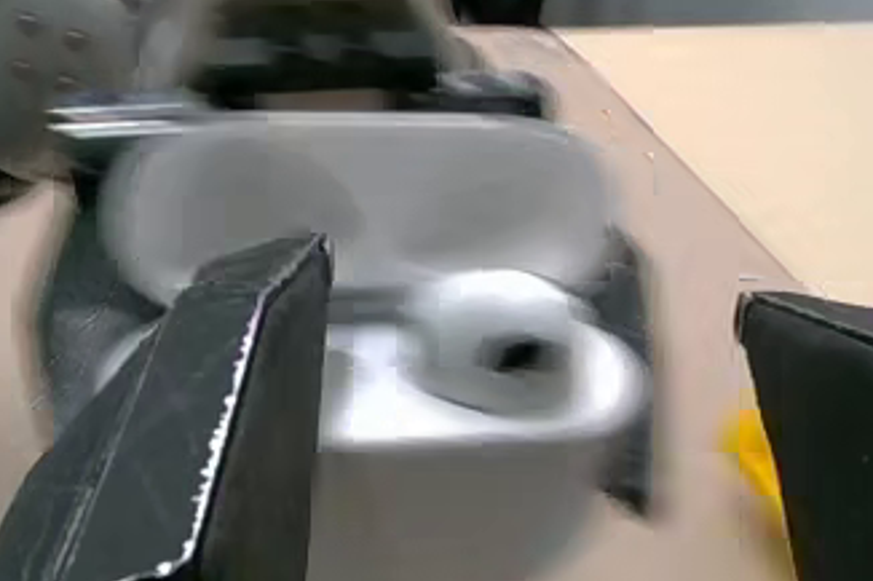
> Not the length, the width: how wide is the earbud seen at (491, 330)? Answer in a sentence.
To fit around the earbud seen at (491, 330), the fingers should spread 1.7 centimetres.
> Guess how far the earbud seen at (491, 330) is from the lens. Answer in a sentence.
Seen from the camera, the earbud seen at (491, 330) lies at a depth of 10.7 centimetres.
